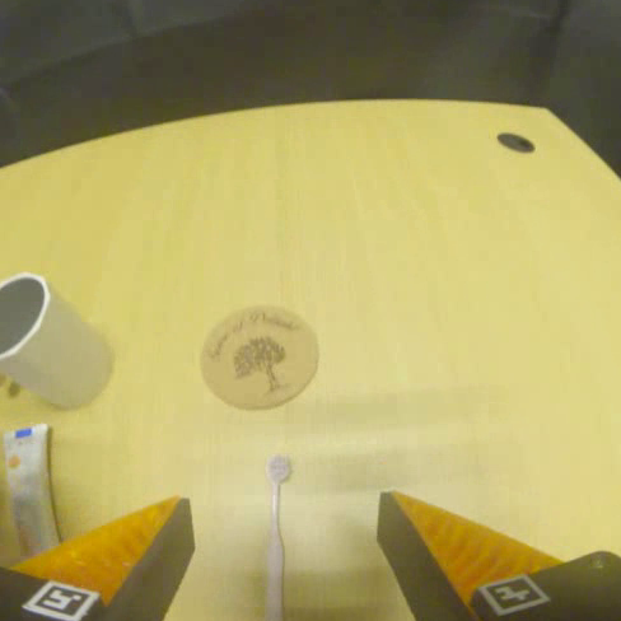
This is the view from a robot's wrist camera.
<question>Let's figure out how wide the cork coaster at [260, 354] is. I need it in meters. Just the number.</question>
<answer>0.083</answer>
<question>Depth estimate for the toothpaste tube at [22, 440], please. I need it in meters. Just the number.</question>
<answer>0.257</answer>
